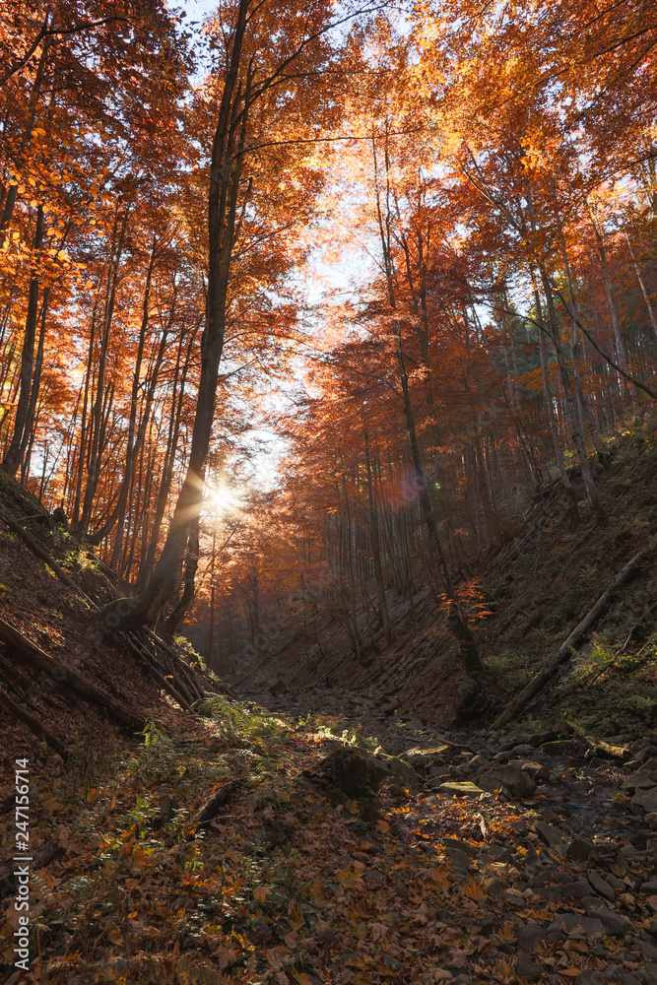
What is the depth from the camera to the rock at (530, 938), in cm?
344.1
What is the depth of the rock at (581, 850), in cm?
448.4
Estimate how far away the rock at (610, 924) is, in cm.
347.9
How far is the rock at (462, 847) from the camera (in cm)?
470.7
